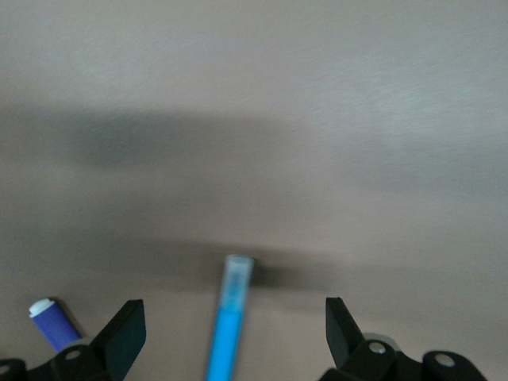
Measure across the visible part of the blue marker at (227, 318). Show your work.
Physical size ≈ 1.6 cm
Opposite edges: (217, 317), (241, 321)
Size in pixels = √((241 − 217)² + (321 − 317)²) = 24 px
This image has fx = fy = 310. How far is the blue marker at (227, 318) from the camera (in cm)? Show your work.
Depth = focal length × physical size / size in pixels = 310 × 1.6 / 24 = 20.7 cm
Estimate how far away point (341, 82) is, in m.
0.172
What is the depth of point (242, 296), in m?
0.200
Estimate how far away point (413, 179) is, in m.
0.181
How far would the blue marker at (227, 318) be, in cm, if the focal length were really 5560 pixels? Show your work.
Depth = focal length × physical size / size in pixels = 5560 × 1.6 / 24 = 370.7 cm
